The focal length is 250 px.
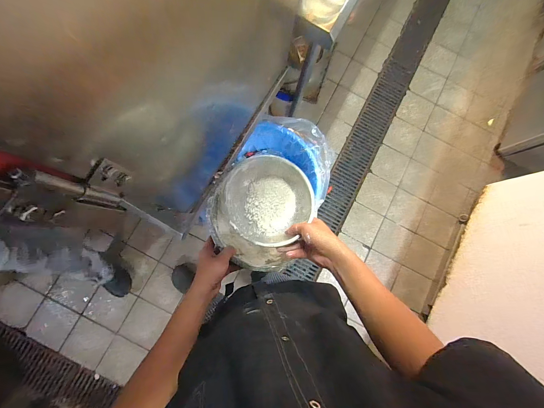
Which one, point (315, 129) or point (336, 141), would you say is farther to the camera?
point (336, 141)

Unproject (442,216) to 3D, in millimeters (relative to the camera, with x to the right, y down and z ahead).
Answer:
(1062, 76, 1541)

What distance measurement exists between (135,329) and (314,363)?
1.425m

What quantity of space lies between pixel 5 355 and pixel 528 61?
3882 millimetres

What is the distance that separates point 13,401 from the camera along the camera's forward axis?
1187 mm

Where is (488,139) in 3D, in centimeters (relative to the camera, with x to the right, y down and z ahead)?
(143.0, -42.5, 163.6)

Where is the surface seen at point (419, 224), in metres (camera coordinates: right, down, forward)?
(0.914, 0.127, 1.539)

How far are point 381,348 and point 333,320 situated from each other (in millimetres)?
94

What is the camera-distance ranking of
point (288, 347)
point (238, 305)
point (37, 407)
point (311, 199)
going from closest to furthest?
point (288, 347) < point (238, 305) < point (311, 199) < point (37, 407)

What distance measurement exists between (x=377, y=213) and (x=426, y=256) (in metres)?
0.406

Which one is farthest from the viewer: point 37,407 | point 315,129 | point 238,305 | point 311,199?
point 37,407

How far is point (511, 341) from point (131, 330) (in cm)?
187.6

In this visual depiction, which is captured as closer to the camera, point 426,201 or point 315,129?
point 315,129

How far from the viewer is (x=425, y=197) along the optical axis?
1.542 m

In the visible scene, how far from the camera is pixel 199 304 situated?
1.494ft

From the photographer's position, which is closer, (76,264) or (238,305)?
(238,305)

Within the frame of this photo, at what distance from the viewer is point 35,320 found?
4.302ft

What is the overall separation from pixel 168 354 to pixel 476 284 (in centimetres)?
152.9

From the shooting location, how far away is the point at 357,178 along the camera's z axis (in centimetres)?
154.3

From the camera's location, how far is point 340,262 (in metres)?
0.441

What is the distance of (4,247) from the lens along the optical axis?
2.706 ft

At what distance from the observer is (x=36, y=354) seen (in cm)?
130.0

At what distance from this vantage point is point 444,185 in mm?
1557
